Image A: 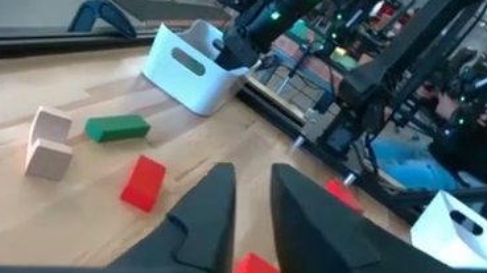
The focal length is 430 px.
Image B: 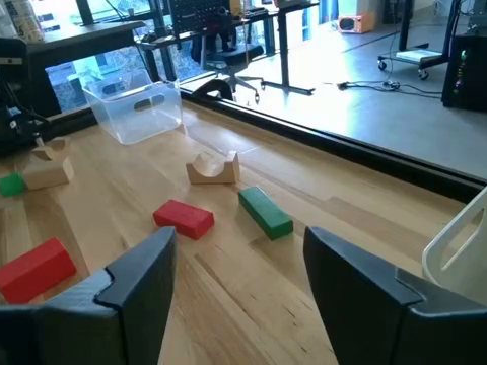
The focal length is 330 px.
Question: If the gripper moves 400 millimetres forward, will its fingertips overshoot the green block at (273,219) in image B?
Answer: Yep

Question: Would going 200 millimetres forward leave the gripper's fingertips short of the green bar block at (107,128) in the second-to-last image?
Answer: Yep

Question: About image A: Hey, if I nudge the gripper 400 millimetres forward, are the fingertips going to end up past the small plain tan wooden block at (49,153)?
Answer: Yep

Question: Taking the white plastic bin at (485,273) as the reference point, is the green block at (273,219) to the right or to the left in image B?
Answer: Left

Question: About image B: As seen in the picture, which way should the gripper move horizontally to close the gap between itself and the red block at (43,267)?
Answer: Left

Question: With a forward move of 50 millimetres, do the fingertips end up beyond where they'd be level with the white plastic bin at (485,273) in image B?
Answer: Nope

